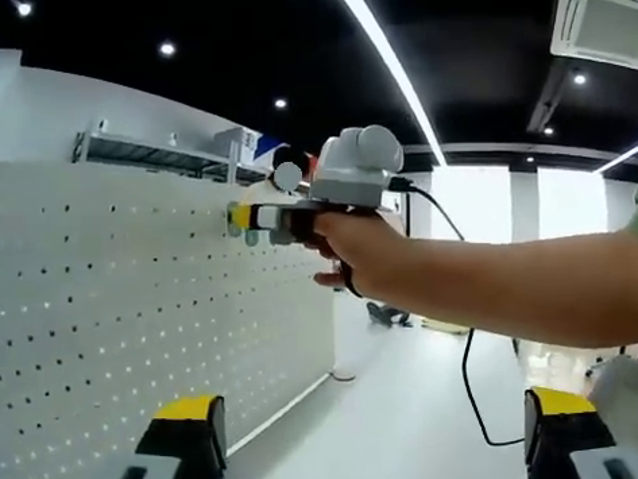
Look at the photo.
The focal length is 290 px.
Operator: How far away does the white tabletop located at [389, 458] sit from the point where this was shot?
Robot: ~11.8 inches
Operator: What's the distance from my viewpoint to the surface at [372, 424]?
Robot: ~15.3 inches
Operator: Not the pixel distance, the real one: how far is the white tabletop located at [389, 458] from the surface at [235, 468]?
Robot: ~8.5 inches
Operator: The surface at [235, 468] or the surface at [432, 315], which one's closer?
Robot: the surface at [432, 315]
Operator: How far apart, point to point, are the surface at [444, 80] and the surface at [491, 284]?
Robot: ~140.4 inches
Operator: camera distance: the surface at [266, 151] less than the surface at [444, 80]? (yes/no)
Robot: no
